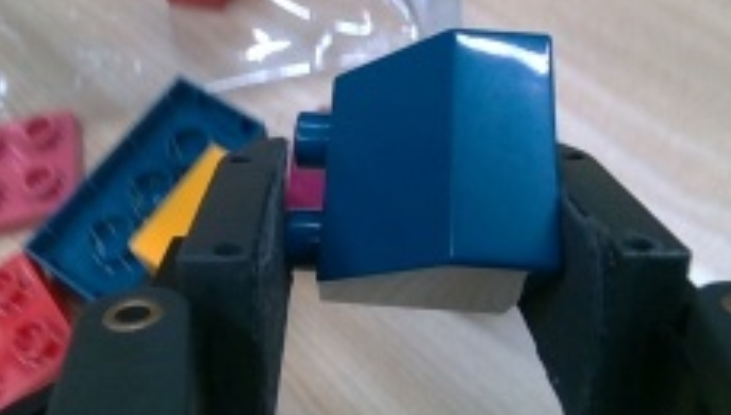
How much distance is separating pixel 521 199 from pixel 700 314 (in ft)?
0.080

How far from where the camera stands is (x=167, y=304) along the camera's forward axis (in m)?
0.071

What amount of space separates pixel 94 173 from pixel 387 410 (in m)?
0.097

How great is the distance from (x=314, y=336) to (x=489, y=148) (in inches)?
4.12

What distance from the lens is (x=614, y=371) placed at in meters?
0.077

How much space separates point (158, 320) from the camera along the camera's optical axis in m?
0.069

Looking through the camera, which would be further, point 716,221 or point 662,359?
point 716,221

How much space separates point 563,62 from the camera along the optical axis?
214 millimetres

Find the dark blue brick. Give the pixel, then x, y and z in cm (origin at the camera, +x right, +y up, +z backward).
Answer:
(442, 170), at (0.9, 0.5, -8.7)

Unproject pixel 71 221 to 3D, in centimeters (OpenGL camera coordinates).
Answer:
(-7.8, -0.4, -18.3)

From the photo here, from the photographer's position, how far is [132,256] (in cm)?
17.9

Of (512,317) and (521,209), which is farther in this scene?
(512,317)

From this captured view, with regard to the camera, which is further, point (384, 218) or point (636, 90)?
point (636, 90)

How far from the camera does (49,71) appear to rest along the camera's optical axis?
0.212 meters

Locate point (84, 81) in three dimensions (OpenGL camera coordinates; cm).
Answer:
(-8.8, 3.9, -21.1)

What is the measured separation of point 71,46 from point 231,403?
0.176 m

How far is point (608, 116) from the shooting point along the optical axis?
0.206m

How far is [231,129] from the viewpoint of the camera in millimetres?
195
